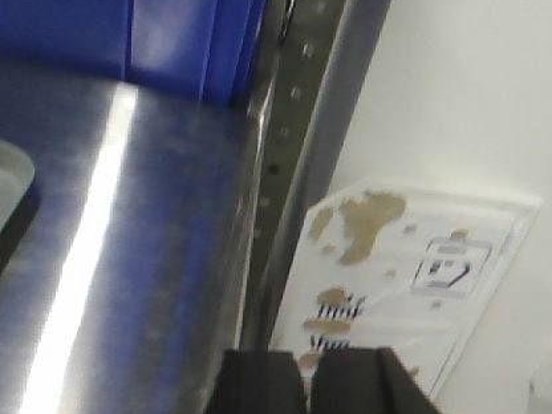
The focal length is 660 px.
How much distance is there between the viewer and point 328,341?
3.246 feet

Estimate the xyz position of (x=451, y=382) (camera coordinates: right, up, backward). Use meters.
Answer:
(0.287, -0.287, -1.065)

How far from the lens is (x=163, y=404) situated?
0.320m

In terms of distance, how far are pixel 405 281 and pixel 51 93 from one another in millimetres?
569

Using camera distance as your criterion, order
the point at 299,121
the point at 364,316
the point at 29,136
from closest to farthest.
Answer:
the point at 29,136 < the point at 299,121 < the point at 364,316

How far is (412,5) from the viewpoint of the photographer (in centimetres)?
72.9

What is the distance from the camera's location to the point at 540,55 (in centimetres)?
74.6

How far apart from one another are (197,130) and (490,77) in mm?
407

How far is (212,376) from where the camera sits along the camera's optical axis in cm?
34.1

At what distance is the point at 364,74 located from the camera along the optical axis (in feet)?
2.556

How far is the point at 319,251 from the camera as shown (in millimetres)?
877

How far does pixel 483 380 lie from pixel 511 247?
27.4 cm

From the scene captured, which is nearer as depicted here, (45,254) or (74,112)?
(45,254)

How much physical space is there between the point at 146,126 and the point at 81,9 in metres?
0.108

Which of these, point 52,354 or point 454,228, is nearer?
point 52,354

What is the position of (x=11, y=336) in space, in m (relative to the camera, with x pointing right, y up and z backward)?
(-0.131, -0.064, -0.336)

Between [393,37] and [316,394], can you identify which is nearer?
[316,394]

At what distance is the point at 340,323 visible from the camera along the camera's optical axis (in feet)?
3.145

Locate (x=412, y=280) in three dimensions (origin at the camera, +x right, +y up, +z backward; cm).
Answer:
(19.1, -10.4, -92.1)

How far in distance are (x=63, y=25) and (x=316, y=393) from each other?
0.503 metres

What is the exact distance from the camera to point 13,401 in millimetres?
308

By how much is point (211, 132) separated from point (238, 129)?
24mm

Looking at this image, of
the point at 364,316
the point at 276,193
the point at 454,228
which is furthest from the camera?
the point at 364,316
